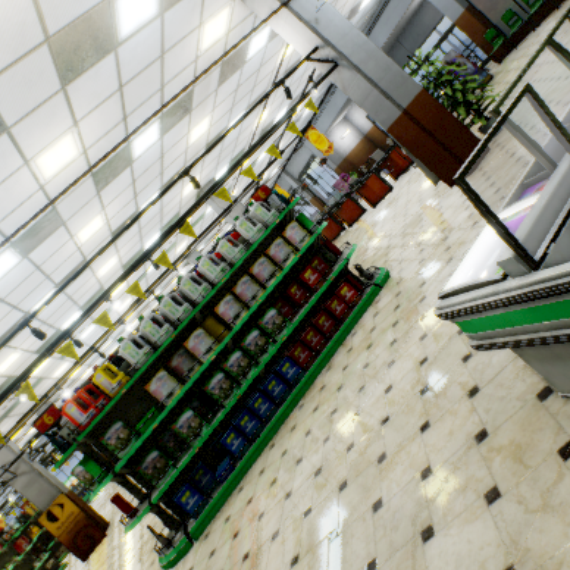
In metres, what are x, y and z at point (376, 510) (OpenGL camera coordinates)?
(0.60, -1.47, -3.15)

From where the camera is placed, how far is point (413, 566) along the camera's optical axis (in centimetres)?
251

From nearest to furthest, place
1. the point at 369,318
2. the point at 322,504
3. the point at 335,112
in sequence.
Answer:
the point at 322,504
the point at 369,318
the point at 335,112

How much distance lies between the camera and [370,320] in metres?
6.50

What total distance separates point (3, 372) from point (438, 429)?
13111mm

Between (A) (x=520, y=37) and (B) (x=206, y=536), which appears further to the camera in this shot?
(A) (x=520, y=37)

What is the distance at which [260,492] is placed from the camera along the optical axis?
527 cm

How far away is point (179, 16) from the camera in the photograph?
6.84 metres

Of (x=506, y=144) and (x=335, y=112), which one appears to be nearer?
(x=506, y=144)

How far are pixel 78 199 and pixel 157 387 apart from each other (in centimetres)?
438

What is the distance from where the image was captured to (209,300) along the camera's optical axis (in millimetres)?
7069

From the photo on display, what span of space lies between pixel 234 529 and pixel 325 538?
2036 mm

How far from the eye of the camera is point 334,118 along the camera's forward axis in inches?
996

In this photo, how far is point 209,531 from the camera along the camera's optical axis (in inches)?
229

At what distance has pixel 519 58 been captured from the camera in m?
13.3

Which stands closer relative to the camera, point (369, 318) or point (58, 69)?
point (58, 69)

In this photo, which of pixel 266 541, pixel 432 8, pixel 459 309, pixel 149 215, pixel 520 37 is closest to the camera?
pixel 459 309

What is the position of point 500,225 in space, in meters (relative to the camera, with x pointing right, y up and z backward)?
(0.81, 0.23, -1.75)

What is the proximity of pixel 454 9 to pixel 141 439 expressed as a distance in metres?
17.5

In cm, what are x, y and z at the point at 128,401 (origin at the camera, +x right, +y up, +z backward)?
(-215, -160, -660)

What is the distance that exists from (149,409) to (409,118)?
6088 millimetres

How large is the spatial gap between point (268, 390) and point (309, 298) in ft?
4.89

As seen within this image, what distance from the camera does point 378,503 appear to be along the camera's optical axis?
3.20 m
